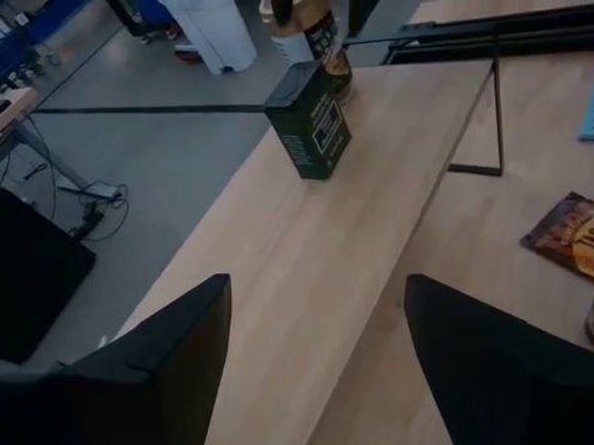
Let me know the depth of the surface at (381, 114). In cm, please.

37.5 cm

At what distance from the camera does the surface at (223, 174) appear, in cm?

203.4 cm

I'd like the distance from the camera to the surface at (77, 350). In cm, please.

165.9 cm

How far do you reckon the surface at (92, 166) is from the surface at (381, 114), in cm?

278.6 cm

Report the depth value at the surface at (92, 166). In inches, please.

106.7 in

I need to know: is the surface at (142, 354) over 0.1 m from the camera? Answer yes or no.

no

